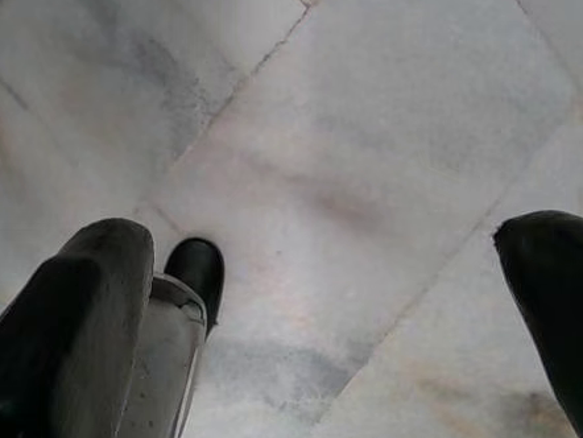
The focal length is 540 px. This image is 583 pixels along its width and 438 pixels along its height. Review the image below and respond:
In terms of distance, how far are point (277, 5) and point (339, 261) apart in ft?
1.04

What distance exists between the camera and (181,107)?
2.026 ft

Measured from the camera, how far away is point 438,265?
2.226 ft

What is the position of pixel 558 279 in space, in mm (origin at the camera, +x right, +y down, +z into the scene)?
(41, 9, 87)

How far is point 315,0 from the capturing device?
0.62 metres

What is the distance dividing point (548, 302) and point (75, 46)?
2.040ft

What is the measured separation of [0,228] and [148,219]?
6.90 inches

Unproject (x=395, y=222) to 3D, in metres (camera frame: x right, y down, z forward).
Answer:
(0.126, 0.003, 0.665)

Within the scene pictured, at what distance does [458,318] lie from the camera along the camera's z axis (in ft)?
2.26

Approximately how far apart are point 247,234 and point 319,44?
9.60 inches

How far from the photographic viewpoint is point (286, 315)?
0.66 metres

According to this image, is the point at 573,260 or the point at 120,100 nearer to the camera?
the point at 573,260

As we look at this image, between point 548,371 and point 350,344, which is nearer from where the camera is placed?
point 548,371

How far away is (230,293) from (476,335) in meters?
0.31

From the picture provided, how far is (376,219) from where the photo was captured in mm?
661

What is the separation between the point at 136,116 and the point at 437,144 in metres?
0.36

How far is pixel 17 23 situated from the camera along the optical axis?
58.3cm

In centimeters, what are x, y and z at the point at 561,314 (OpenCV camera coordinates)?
(4.2, 1.5, 8.7)

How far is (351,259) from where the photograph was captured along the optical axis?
66.2 cm

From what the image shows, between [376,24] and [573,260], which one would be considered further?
[376,24]

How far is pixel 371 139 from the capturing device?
25.63 inches
